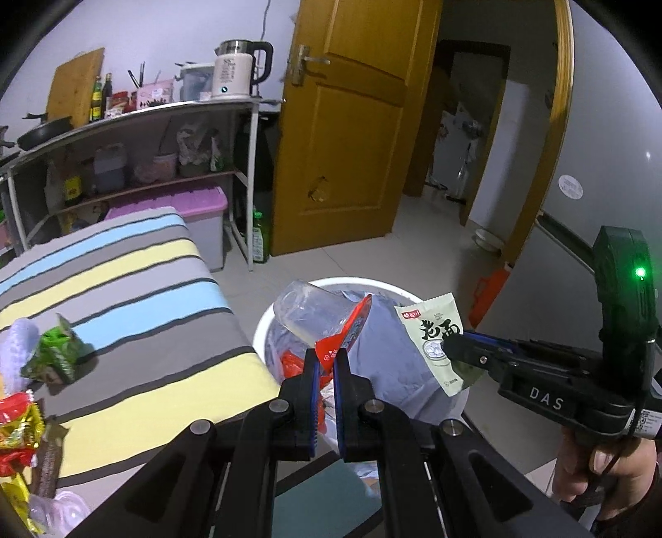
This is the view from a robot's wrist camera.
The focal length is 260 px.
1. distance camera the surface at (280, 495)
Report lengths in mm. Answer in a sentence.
From the lens, the surface at (280, 495) is about 108mm away.
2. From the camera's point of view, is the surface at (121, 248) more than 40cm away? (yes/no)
No.
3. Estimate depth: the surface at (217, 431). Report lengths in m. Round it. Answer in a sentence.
From the viewpoint of this photo, the surface at (217, 431) is 0.07m away.
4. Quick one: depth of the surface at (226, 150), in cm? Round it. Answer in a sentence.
The surface at (226, 150) appears at a camera distance of 100cm.
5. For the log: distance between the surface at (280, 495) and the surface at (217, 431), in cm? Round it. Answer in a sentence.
A straight line from the surface at (280, 495) to the surface at (217, 431) would be 8cm long.
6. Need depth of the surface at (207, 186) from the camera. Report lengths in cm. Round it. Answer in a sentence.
The z-distance from the camera to the surface at (207, 186) is 101cm.
